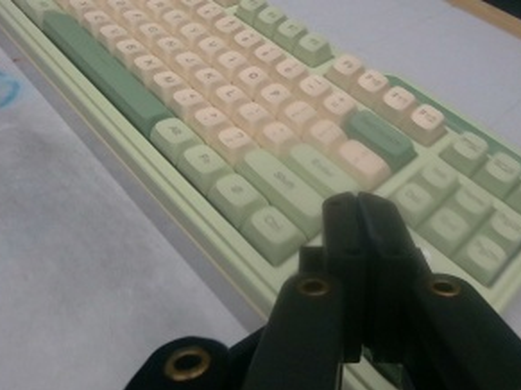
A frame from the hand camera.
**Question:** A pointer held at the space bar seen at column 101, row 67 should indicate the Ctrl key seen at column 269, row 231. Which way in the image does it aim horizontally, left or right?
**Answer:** right

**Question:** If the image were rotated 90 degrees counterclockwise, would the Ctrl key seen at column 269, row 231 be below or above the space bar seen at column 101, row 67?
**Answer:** above

